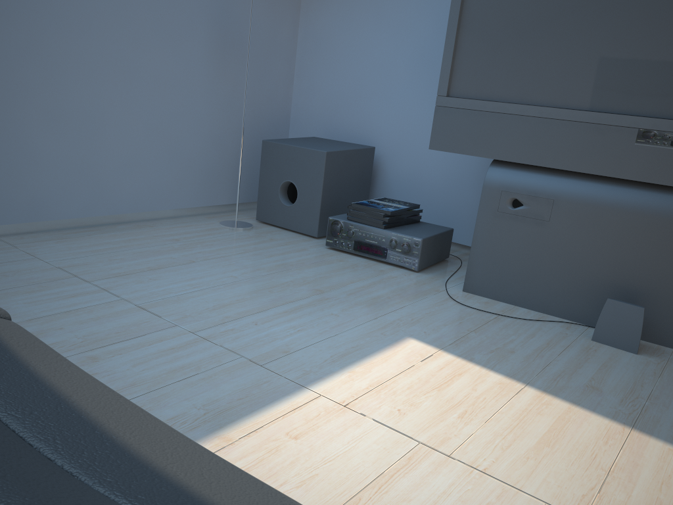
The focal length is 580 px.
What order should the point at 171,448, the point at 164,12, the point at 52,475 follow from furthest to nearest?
1. the point at 164,12
2. the point at 171,448
3. the point at 52,475

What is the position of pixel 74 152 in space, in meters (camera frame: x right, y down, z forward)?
(-1.05, -0.40, 2.35)

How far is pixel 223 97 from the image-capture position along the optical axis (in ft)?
9.48

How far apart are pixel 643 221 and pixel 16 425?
6.12 feet

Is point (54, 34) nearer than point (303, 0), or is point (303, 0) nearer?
point (54, 34)

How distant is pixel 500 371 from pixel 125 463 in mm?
1267

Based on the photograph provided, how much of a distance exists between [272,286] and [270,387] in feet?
2.33

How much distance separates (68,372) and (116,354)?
2.79 ft

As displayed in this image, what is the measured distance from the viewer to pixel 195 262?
2.15 m

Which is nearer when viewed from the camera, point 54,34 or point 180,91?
point 54,34

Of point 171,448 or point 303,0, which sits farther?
point 303,0

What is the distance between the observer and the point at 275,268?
219 cm

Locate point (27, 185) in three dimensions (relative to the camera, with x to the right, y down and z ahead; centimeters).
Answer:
(-118, -26, 223)

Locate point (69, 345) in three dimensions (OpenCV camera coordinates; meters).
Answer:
(-0.63, 0.22, 1.38)

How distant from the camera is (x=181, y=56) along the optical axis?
8.65 ft

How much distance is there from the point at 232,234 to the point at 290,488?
176 centimetres

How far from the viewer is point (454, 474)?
1.06 m

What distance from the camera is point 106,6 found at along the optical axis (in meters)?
2.31

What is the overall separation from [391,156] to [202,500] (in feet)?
8.79

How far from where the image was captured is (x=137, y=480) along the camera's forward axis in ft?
1.26

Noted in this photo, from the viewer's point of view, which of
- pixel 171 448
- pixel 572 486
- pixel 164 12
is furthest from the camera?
pixel 164 12

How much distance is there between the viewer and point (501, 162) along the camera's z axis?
2.10m

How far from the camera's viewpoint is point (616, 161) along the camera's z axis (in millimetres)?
1878
